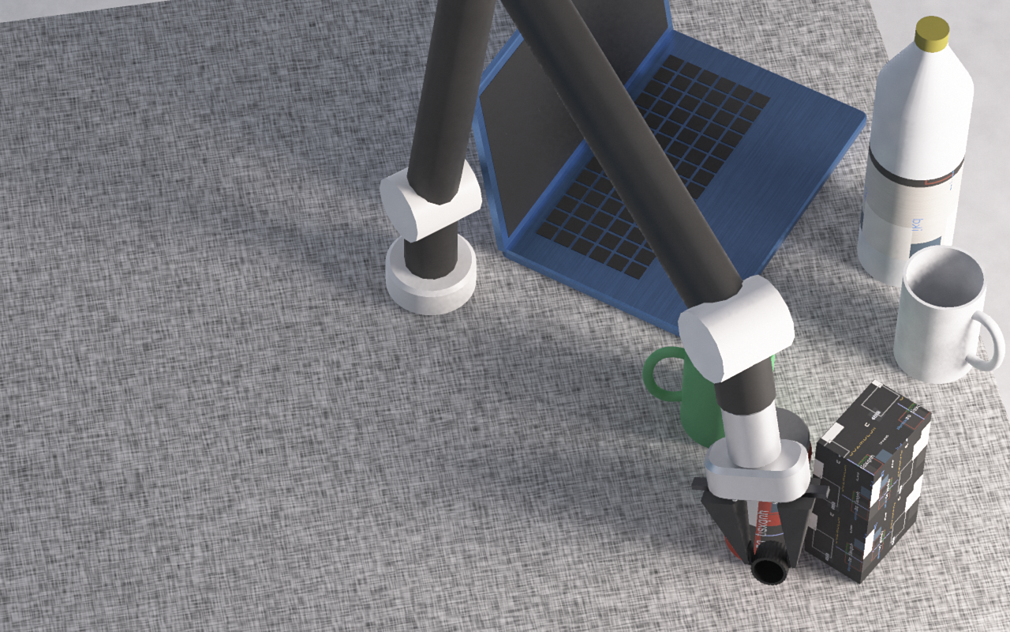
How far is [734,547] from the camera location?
12.023ft

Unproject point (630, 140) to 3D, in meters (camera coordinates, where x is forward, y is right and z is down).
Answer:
(3.533, 0.101, -0.142)

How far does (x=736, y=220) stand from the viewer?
4117mm

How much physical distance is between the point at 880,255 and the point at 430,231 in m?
0.429

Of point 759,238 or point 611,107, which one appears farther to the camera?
point 759,238

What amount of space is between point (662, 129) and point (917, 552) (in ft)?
1.754

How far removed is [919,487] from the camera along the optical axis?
3.870m

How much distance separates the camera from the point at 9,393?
3.993 metres

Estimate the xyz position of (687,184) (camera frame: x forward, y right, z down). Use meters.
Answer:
(4.144, 0.174, -0.125)

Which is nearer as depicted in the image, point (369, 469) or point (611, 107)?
point (611, 107)

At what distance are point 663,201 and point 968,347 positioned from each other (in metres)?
0.564

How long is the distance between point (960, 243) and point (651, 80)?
974 mm

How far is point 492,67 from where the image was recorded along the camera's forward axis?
3.970 meters

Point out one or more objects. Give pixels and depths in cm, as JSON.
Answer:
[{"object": "cap", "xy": [770, 563], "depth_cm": 368.9}, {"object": "bottle", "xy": [914, 153], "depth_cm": 393.5}]

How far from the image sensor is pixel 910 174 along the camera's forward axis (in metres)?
3.958

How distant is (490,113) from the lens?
3.986m

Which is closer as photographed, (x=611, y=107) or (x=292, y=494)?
(x=611, y=107)

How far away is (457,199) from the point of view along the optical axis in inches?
155.85
